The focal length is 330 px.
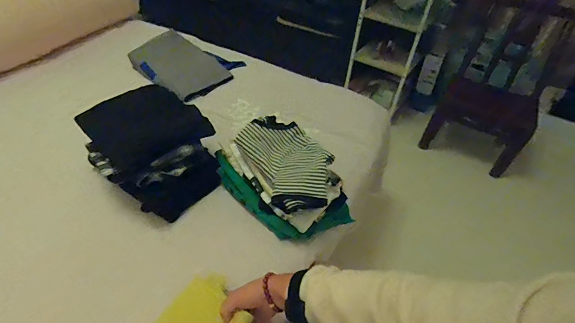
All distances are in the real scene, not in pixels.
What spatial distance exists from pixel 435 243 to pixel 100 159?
147.3 centimetres

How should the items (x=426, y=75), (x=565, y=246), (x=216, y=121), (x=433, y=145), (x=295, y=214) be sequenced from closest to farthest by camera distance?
1. (x=295, y=214)
2. (x=216, y=121)
3. (x=565, y=246)
4. (x=433, y=145)
5. (x=426, y=75)

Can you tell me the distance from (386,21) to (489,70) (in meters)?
0.71

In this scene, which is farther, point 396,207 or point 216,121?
point 396,207

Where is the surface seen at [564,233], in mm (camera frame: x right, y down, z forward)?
(1137, 295, 1350)

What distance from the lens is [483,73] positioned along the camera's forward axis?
1.94 m

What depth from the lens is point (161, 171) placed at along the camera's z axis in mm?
702

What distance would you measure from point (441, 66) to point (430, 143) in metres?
0.50

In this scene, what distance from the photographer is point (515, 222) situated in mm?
1489

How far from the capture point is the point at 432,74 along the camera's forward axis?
6.720ft

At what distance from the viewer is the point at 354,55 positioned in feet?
5.96

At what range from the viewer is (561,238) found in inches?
56.00

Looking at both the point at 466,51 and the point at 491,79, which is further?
the point at 491,79

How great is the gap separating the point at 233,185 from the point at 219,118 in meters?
0.31

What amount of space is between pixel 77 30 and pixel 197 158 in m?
0.98

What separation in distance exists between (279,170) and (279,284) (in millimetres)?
263

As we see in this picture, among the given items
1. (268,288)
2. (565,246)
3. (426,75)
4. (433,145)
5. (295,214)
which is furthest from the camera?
(426,75)

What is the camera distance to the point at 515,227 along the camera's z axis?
1.52 meters

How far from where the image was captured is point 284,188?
0.67 m

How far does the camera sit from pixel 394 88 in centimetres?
183.8

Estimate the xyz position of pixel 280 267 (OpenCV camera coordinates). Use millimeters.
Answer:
(-15, 222, 687)

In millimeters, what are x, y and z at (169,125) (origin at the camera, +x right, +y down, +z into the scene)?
(-273, -84, 763)

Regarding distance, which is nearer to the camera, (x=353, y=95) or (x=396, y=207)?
(x=353, y=95)
